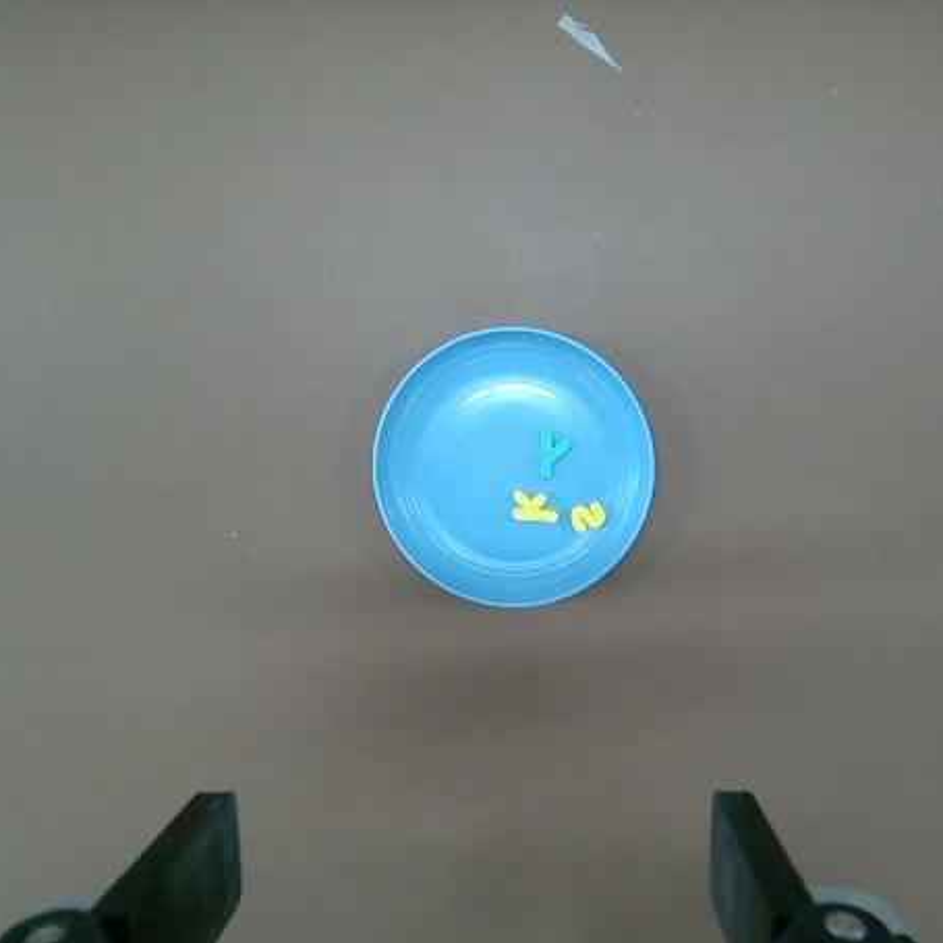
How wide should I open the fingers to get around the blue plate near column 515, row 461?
About 19.6 centimeters across.

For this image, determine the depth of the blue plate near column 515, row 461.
Its depth is about 58.0 centimeters.

